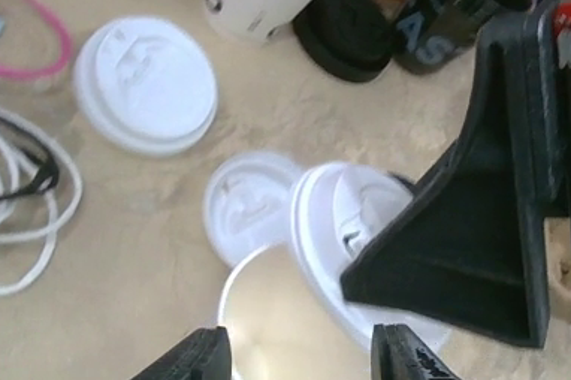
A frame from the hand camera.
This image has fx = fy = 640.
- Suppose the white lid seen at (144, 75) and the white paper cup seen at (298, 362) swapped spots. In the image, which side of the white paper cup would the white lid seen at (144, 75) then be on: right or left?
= right
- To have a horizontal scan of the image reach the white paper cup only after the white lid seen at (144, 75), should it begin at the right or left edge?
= left
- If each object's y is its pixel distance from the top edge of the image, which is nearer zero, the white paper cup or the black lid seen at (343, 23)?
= the black lid
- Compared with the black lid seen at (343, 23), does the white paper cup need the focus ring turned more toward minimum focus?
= yes
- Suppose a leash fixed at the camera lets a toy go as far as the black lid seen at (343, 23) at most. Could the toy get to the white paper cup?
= yes
